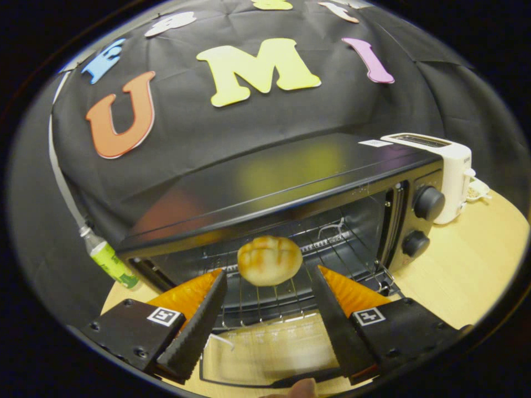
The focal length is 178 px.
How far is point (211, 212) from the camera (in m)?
0.127
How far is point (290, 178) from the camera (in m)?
0.151
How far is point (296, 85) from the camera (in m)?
0.420
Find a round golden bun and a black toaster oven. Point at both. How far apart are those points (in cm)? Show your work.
Round golden bun: pixel (269, 259), depth ≈ 18.1 cm
Black toaster oven: pixel (287, 171), depth ≈ 16.9 cm
Offset in the image plane ≈ 10.6 cm
Depth offset = 18.1 − 16.9 = 1.2 cm
Total distance = √(offset in the image plane² + depth offset²) = √(10.6² + 1.2²) = 10.7 cm
